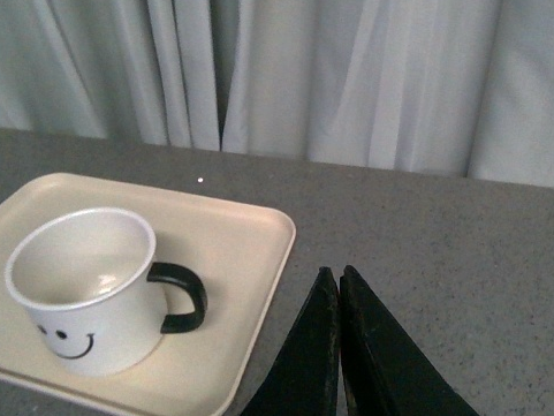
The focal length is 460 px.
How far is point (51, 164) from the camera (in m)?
0.568
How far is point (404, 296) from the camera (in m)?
0.393
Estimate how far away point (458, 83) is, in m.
0.497
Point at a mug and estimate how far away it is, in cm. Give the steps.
Location: (84, 261)
Opposite edges: (57, 218), (150, 351)
Apparent size = sqrt((150 - 57)^2 + (351 - 218)^2) = 162 px
Physical size: about 12.1 cm
Depth = focal length * physical size / apparent size = 460 * 12.1 / 162 = 34.4 cm
